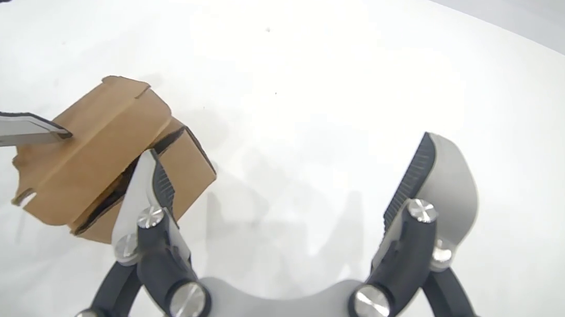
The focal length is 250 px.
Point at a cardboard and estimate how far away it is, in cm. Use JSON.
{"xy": [78, 180], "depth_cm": 11.6}
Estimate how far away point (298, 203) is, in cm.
20.6
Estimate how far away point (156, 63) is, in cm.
29.4
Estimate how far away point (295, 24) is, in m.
0.323
